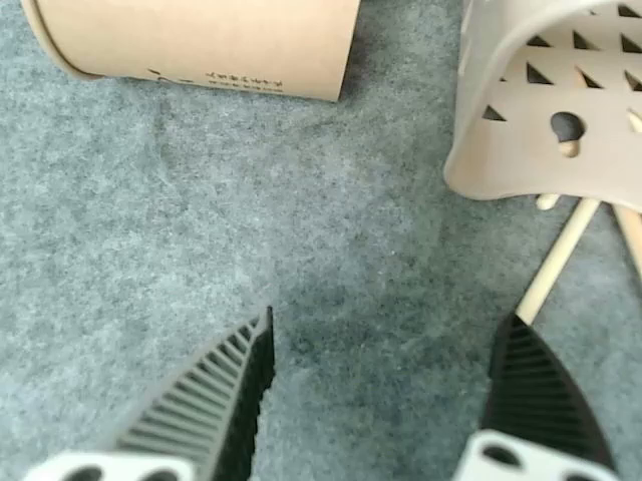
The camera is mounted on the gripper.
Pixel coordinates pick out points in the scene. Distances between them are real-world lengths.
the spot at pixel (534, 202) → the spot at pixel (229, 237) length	0.098 m
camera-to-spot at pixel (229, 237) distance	0.145 m
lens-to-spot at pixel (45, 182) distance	0.151 m
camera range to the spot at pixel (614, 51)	0.149 m
